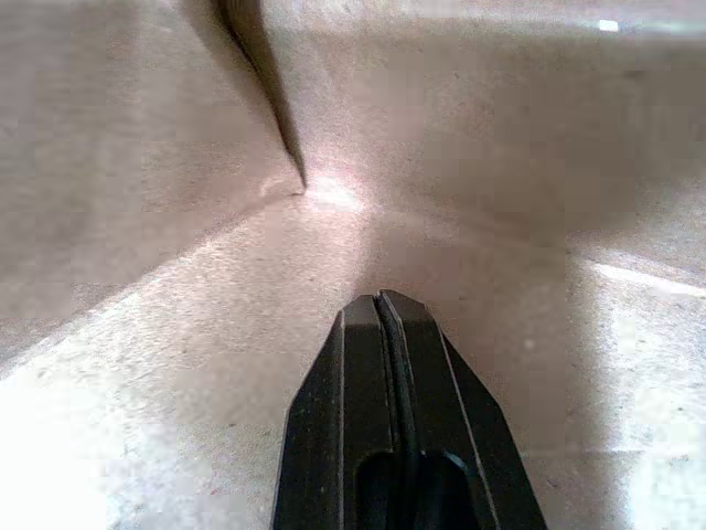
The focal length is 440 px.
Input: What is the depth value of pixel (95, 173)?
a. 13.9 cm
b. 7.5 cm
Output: b
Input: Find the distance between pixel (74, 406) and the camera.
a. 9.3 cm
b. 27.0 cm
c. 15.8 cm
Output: a
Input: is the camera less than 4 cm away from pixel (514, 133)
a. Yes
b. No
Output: b
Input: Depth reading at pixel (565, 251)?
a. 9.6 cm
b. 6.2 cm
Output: a
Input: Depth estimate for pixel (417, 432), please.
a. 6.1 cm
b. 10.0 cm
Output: a
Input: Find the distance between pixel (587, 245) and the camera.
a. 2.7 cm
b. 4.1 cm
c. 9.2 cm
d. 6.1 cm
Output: c
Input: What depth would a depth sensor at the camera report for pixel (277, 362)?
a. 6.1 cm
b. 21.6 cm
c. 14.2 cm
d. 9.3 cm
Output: d
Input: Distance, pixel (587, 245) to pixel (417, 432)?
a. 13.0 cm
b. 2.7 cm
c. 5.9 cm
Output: c
